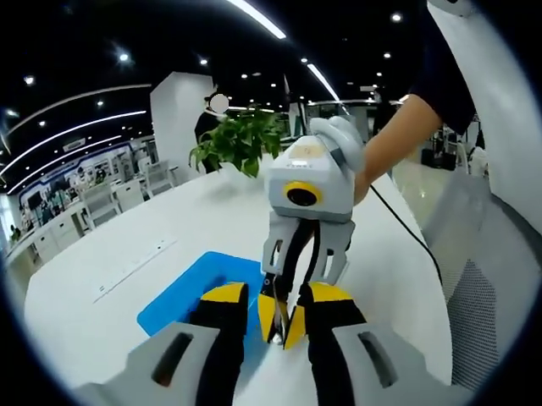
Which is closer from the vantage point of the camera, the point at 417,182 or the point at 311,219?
the point at 311,219

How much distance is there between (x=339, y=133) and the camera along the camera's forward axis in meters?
0.121

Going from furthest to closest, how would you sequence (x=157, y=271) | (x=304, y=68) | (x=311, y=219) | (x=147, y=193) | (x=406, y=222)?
(x=304, y=68) > (x=147, y=193) > (x=406, y=222) > (x=157, y=271) > (x=311, y=219)

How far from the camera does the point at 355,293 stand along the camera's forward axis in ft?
0.697

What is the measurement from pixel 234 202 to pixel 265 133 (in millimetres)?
287

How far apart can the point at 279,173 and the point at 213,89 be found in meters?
4.135

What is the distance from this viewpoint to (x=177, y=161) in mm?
2914

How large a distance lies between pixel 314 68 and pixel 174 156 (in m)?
3.760

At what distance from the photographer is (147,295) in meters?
0.230

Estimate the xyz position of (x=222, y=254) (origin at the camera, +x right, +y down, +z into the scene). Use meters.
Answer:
(-0.081, 0.078, 0.260)

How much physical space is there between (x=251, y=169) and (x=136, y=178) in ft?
9.458

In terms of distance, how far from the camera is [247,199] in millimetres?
636

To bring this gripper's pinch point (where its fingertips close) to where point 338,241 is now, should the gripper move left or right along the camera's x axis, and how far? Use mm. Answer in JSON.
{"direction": "right", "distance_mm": 53}

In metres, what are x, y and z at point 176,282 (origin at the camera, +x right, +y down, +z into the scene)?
(-0.136, 0.109, 0.203)

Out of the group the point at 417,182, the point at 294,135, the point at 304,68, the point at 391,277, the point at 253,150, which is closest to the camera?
the point at 391,277

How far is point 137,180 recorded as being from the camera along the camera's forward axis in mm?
2035

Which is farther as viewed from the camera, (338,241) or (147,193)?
(147,193)

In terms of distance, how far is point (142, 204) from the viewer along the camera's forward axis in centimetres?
79.3

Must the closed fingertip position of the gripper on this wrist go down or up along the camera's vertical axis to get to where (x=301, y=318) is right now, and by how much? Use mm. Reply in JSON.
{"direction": "down", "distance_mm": 38}

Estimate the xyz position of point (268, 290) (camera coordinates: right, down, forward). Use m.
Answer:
(-0.006, 0.080, 0.150)

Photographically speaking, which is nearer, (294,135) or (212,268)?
(212,268)

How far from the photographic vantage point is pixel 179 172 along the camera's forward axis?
2941 mm

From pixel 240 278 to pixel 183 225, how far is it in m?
0.334

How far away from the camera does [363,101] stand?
15.125ft

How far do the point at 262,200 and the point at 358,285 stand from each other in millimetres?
439

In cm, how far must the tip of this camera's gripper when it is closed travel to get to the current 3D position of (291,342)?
6.2

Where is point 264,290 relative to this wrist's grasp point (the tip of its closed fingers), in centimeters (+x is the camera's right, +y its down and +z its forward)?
(-1.3, 2.2, 3.6)
